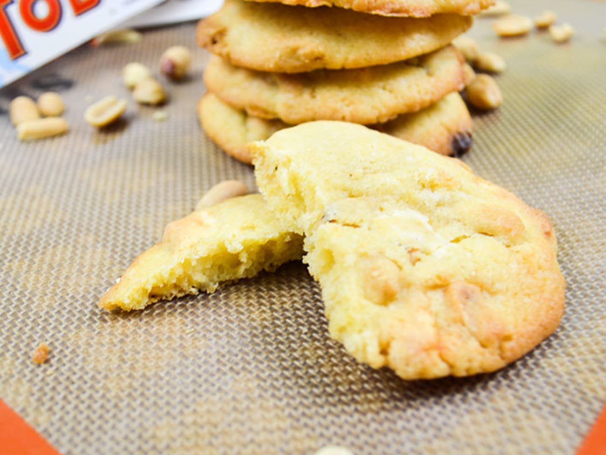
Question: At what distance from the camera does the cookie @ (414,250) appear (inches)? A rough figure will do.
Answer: 7

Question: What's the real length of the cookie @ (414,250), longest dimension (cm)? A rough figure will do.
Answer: 7

